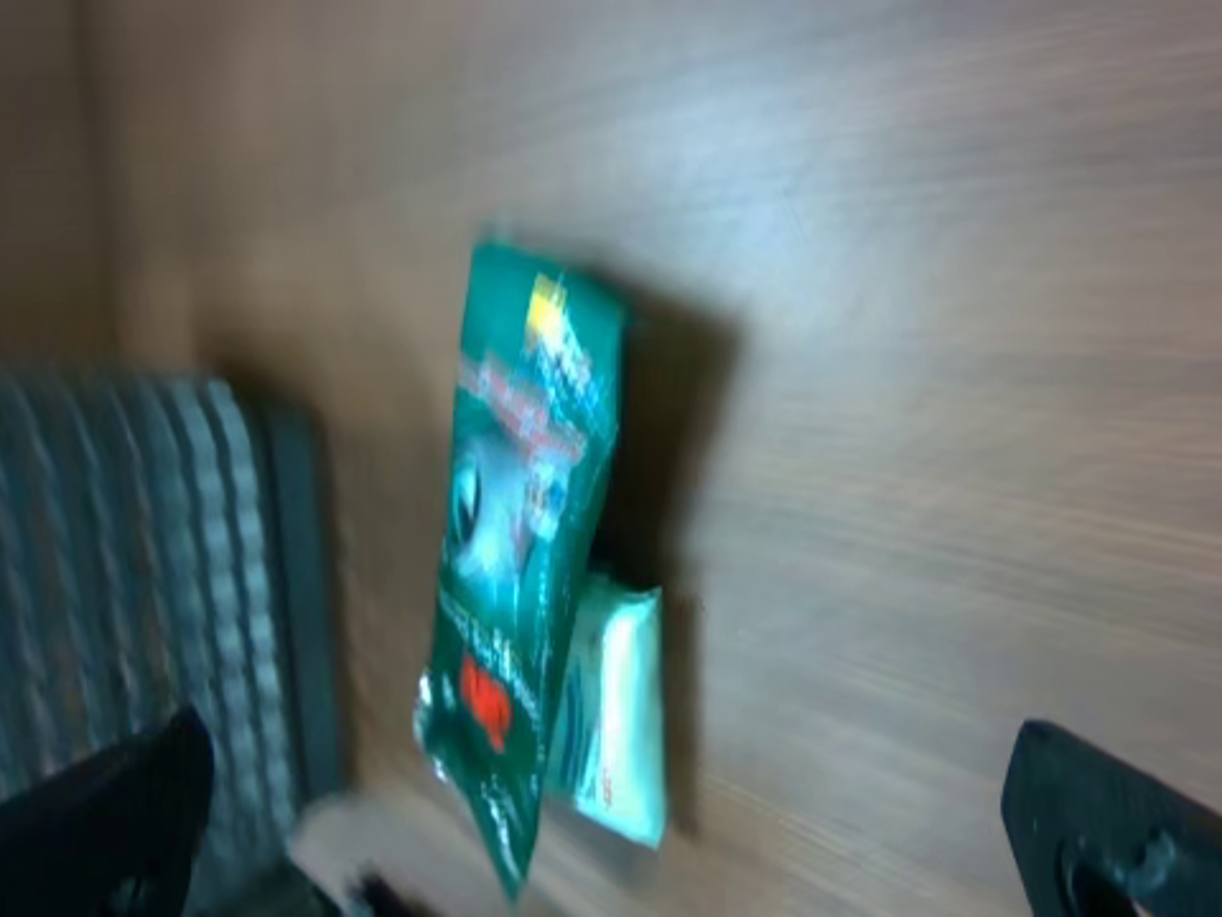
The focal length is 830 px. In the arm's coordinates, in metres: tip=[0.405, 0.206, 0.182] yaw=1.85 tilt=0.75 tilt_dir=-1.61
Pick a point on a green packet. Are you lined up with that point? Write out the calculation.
Green packet: at (540, 373)
Where the gripper would land, going straight down: (1070, 468)
Gap right in the image ≈ -0.186 m
Gap up in the image ≈ 0.017 m
Image right, in the arm's axes = (cos(yaw), sin(yaw)) = (cos(1.85), sin(1.85)) = (-0.276, 0.961)
Image up, in the arm's axes = (-sin(yaw), cos(yaw)) = (-0.961, -0.276)
Move = gap right × image right + gap up × image up = -0.186 × (-0.276, 0.961) + 0.017 × (-0.961, -0.276) = (0.035, -0.183) m
New position = tip + move = (0.405, 0.206) + (0.035, -0.183) = (0.440, 0.023) m
Distance to move = √(0.035² + (-0.183)²) = 0.186 m
Lined up (within 0.02 m)? 0.186 ≥ 0.02, so no
